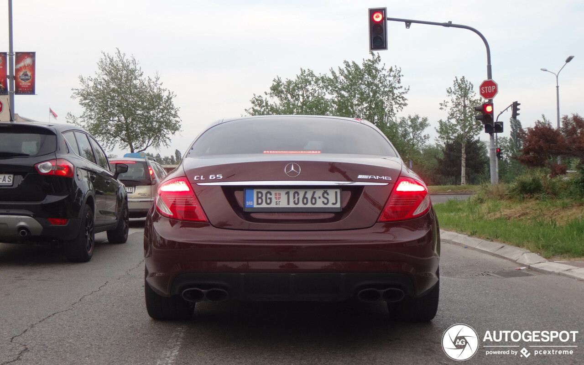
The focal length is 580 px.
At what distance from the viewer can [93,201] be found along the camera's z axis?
7.52 metres

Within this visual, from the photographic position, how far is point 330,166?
346 cm

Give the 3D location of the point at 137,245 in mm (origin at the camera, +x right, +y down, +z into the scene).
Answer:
(-2430, 987, 9203)

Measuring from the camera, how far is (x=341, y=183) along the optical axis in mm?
3406

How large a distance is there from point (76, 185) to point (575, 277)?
18.4ft

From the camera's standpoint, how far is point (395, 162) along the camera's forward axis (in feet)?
12.6

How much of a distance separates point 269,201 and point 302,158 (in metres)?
0.35

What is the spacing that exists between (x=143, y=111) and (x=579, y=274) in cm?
4136

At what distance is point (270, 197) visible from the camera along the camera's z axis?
340cm

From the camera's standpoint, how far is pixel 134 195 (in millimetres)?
13391

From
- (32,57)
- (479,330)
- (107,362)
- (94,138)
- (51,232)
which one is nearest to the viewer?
(107,362)

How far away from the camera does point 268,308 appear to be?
469cm

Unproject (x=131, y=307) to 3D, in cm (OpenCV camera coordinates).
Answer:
(-129, 100, 469)

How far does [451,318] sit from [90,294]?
3.10 metres

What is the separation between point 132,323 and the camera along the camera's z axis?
418 centimetres

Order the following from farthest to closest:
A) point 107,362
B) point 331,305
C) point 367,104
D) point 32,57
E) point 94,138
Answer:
1. point 367,104
2. point 32,57
3. point 94,138
4. point 331,305
5. point 107,362

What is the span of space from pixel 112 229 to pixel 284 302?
499 centimetres

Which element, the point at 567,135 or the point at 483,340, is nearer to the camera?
the point at 483,340

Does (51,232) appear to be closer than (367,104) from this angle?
Yes

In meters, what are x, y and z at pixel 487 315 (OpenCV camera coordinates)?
(1.52, 1.03, 4.54)

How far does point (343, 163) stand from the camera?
3520mm

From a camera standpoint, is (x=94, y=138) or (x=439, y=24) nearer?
(x=94, y=138)

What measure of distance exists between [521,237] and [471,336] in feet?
16.1
